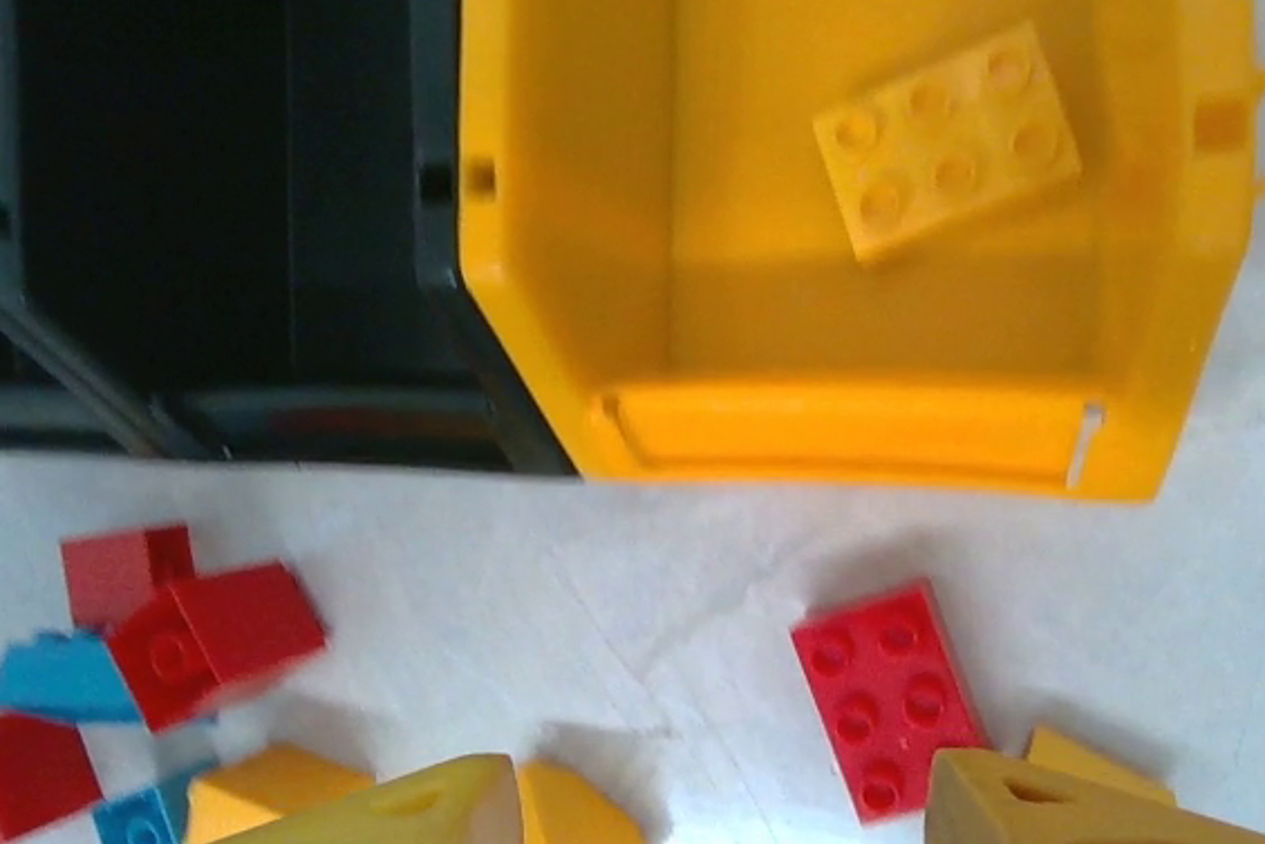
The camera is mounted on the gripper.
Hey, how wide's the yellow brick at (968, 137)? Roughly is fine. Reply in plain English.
The physical width of the yellow brick at (968, 137) comes out to 3 cm.

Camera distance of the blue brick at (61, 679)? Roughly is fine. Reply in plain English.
The blue brick at (61, 679) has a depth from the camera of 26 cm.

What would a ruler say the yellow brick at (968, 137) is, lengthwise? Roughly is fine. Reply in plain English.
In real life, the yellow brick at (968, 137) is about 5 cm long.

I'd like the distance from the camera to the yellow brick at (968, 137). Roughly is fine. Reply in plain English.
Seen from the camera, the yellow brick at (968, 137) lies at a depth of 18 cm.

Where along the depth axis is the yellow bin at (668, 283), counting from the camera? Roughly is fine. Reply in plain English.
In camera coordinates, the yellow bin at (668, 283) has a depth of 22 cm.

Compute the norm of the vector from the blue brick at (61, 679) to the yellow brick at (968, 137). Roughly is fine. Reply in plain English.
The distance separating the blue brick at (61, 679) and the yellow brick at (968, 137) is roughly 29 cm.

